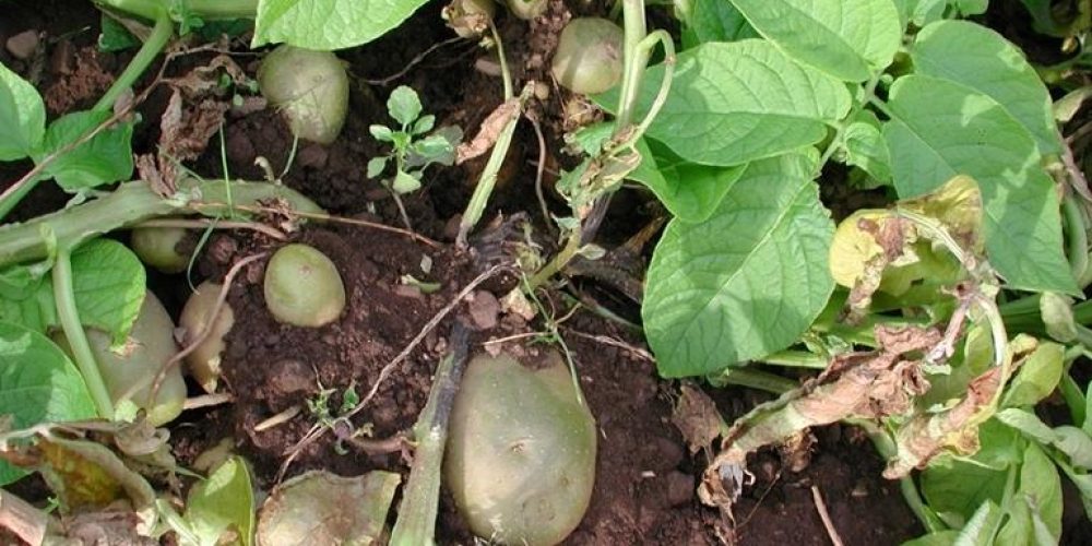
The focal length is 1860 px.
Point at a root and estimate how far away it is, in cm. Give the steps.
Position in the image: (389, 366)
Opposite edges: (277, 473), (509, 265)
Span in pixels = √((509 - 277)² + (473 - 265)²) = 312 px
Real span ≈ 12.2 cm
Depth = focal length × real span / span in pixels = 1860 × 12.2 / 312 = 72.7 cm
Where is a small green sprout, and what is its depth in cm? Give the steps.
Position in the image: (412, 142)
Opposite edges: (405, 192), (416, 92)
Span in pixels = √((416 - 405)² + (192 - 92)²) = 101 px
Real span ≈ 4.0 cm
Depth = focal length × real span / span in pixels = 1860 × 4.0 / 101 = 73.7 cm
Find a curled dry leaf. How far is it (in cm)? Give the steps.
Position in the image: (825, 405)
Opposite edges: (698, 488), (940, 333)
Span in pixels = √((940 - 698)² + (488 - 333)²) = 287 px
Real span ≈ 11.0 cm
Depth = focal length × real span / span in pixels = 1860 × 11.0 / 287 = 71.3 cm
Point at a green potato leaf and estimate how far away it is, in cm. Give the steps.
Position in the image: (740, 103)
Opposite edges: (601, 103), (850, 101)
Span in pixels = √((850 - 601)² + (103 - 101)²) = 249 px
Real span ≈ 9.7 cm
Depth = focal length × real span / span in pixels = 1860 × 9.7 / 249 = 72.5 cm
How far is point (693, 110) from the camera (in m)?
0.730
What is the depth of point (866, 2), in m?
0.726
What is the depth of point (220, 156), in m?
0.760
